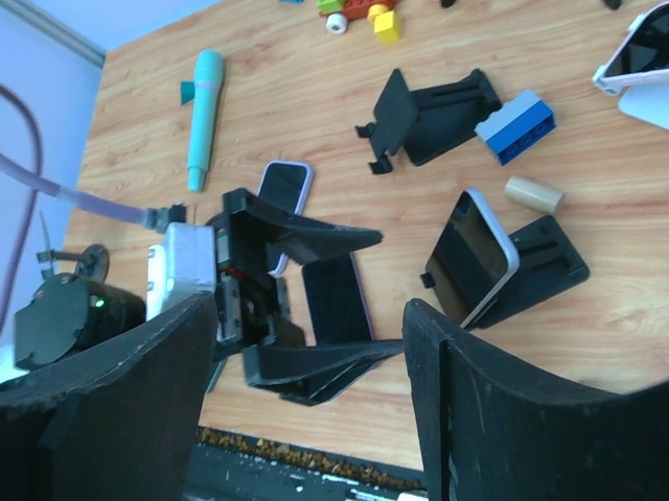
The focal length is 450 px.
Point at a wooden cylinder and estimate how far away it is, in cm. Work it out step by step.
Pixel: (525, 192)
Edge pixels: (507, 184), (561, 205)
Size in the image = √((561 − 507)² + (205 − 184)²) = 58 px
True size ≈ 5.1 cm
Distance from the camera = focal length × true size ÷ size in the image = 450 × 5.1 ÷ 58 = 39.6 cm
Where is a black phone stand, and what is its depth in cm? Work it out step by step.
Pixel: (452, 104)
Edge pixels: (366, 138), (486, 78)
Size in the image = √((486 − 366)² + (138 − 78)²) = 134 px
True size ≈ 14.3 cm
Distance from the camera = focal length × true size ÷ size in the image = 450 × 14.3 ÷ 134 = 48.0 cm
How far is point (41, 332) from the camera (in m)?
0.27
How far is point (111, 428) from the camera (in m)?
0.08
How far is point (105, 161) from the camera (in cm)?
86.3
